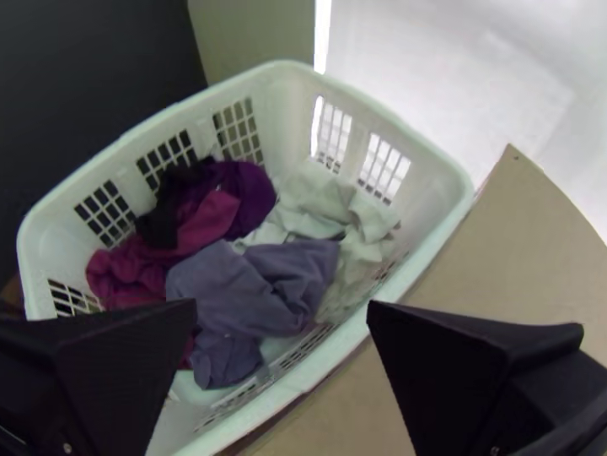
The scene depth at the blue-grey garment at (251, 283) is 342 millimeters.
The scene depth at pixel (378, 111) is 394 millimeters.
The scene depth at pixel (509, 311) is 244 millimeters.
The scene depth at pixel (199, 116) is 423 millimeters.
